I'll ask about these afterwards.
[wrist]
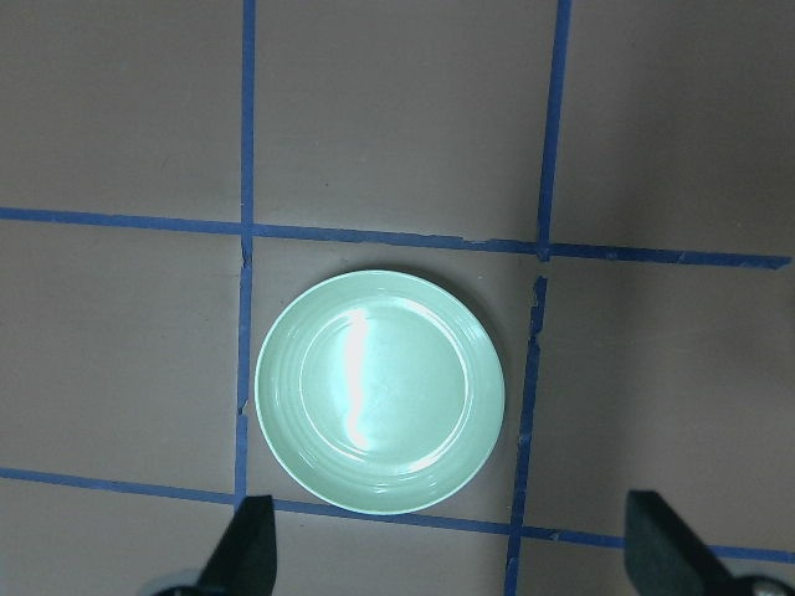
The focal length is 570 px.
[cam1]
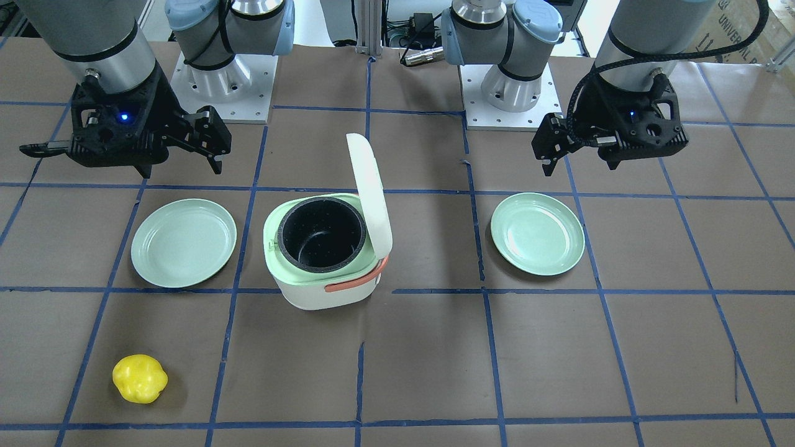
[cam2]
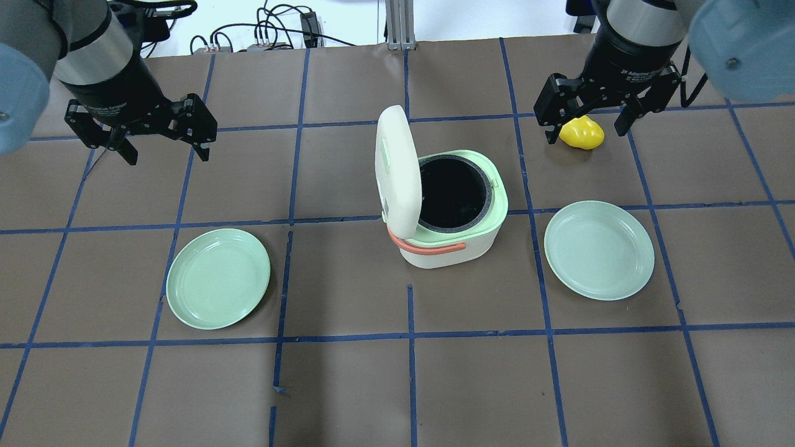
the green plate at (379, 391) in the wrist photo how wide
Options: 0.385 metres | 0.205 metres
0.205 metres
